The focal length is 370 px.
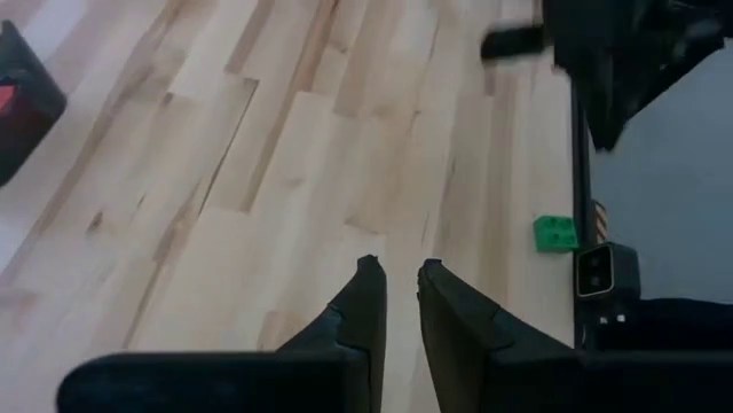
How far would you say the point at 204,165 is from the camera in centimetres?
36.5

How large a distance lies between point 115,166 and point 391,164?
270mm

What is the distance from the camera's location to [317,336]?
63mm

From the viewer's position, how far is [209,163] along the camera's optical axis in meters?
0.37

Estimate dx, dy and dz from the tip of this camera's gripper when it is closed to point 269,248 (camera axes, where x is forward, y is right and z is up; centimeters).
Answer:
(23.0, -10.2, -1.6)

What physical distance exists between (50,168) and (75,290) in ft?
0.41

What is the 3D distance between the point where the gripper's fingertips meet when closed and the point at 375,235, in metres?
0.24

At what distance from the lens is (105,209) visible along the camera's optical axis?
0.34m

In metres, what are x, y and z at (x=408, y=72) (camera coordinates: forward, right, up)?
(0.441, 0.046, 0.163)

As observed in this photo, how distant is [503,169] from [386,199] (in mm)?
135

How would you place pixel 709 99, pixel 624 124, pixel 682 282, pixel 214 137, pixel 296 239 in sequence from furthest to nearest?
pixel 709 99, pixel 682 282, pixel 214 137, pixel 296 239, pixel 624 124

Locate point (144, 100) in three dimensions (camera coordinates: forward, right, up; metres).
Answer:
(0.387, -0.237, 0.115)

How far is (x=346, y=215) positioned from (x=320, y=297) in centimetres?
8.2

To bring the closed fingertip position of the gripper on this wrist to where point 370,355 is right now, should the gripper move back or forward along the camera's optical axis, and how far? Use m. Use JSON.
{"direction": "back", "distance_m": 0.050}

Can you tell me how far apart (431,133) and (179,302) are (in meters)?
0.30

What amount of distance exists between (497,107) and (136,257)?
40.6 cm

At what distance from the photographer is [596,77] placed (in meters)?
0.26

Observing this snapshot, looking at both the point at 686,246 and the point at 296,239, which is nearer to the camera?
the point at 296,239

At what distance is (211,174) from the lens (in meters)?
0.36

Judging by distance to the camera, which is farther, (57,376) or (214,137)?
(214,137)

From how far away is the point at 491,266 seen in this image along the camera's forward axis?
0.35 metres

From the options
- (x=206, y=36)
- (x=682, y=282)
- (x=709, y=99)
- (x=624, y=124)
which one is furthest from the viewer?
(x=709, y=99)

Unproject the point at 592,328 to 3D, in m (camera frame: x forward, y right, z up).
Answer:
(0.334, 0.203, -0.108)

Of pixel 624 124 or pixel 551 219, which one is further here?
pixel 551 219

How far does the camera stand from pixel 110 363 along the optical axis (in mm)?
35

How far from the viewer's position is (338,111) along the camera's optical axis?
1.337 feet

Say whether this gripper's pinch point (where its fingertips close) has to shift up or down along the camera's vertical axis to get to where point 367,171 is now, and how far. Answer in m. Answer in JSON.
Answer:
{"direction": "up", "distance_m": 0.059}
